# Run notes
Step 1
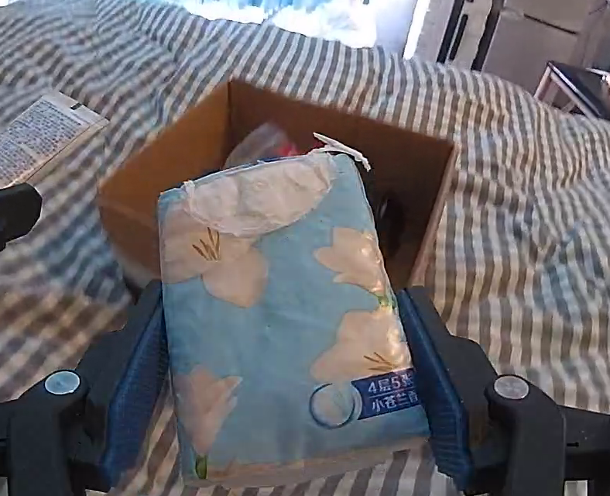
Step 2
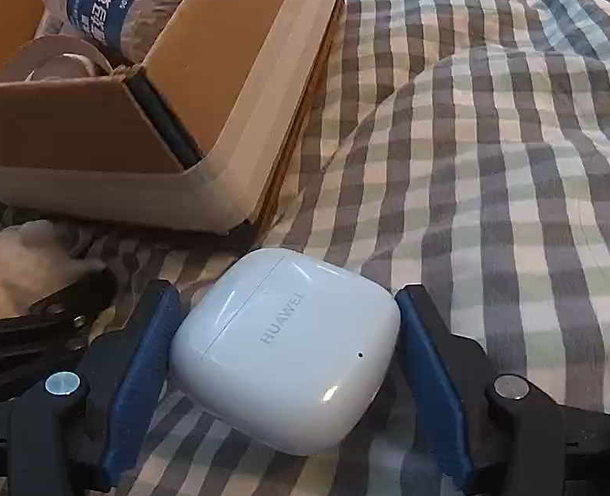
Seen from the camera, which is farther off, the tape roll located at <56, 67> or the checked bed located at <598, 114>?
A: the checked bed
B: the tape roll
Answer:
B: the tape roll
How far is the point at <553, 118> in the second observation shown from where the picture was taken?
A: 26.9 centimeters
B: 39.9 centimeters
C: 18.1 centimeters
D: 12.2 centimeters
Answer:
C: 18.1 centimeters
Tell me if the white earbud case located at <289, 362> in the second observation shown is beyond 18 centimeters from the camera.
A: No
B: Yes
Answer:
A: No
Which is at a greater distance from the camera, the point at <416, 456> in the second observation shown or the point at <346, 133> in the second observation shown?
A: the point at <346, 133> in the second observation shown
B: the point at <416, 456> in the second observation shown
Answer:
A: the point at <346, 133> in the second observation shown
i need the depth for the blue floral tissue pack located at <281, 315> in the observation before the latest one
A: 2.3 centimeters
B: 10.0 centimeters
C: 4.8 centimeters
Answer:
B: 10.0 centimeters
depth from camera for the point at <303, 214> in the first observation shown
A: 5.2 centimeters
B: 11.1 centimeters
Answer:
B: 11.1 centimeters
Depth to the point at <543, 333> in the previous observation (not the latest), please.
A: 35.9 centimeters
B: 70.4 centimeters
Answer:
A: 35.9 centimeters
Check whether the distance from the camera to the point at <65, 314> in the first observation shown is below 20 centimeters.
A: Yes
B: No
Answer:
B: No
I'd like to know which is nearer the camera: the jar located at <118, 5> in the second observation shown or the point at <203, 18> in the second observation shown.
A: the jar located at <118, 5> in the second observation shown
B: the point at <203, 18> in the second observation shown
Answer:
B: the point at <203, 18> in the second observation shown
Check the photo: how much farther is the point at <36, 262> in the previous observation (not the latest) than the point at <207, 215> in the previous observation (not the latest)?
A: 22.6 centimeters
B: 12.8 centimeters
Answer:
A: 22.6 centimeters
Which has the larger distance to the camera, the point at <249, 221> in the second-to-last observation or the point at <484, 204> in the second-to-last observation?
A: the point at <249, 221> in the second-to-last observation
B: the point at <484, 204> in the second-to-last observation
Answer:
B: the point at <484, 204> in the second-to-last observation
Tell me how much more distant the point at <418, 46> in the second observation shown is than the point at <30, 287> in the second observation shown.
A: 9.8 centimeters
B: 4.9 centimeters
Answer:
B: 4.9 centimeters
